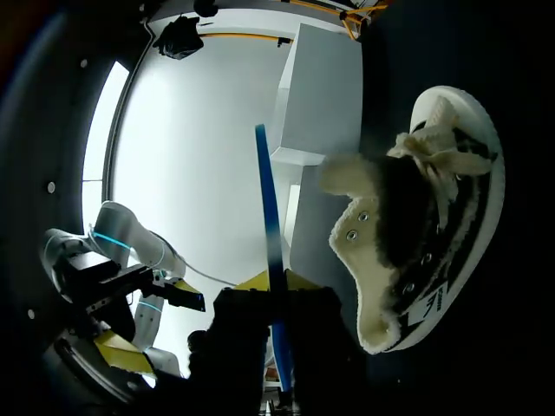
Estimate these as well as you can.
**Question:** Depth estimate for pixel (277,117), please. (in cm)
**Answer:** 60 centimeters

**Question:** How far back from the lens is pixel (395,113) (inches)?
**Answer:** 8 inches

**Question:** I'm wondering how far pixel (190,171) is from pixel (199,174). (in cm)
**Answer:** 9 centimeters

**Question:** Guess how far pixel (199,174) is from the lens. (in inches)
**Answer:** 55 inches

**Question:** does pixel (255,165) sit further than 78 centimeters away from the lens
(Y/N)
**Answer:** Y

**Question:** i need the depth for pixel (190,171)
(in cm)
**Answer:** 138 centimeters

